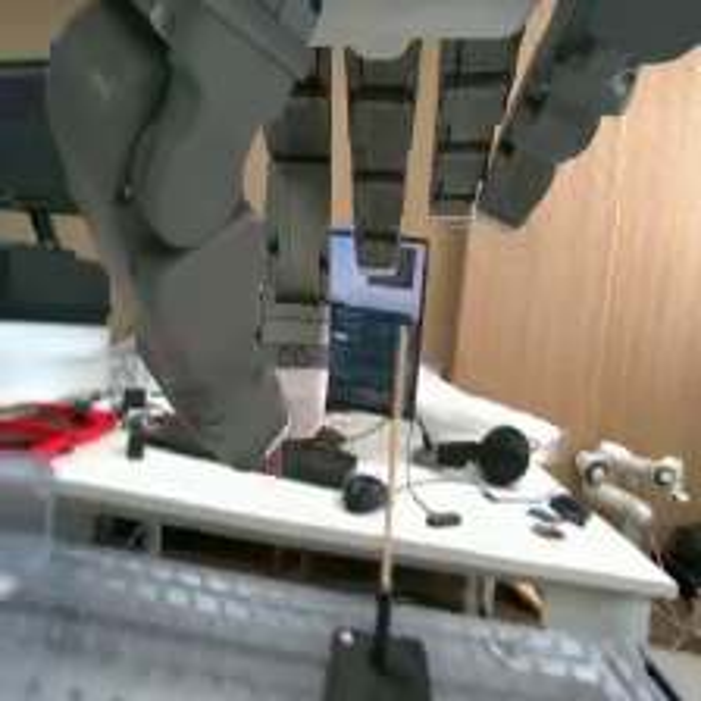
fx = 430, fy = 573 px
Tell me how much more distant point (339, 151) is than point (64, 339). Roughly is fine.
61 inches.
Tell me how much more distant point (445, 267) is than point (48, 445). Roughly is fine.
79 inches.
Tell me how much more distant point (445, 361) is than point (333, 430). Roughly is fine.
62 inches.
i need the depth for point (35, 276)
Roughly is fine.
43 inches.
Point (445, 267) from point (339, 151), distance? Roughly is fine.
34 inches.
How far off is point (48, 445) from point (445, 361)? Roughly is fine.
89 inches.
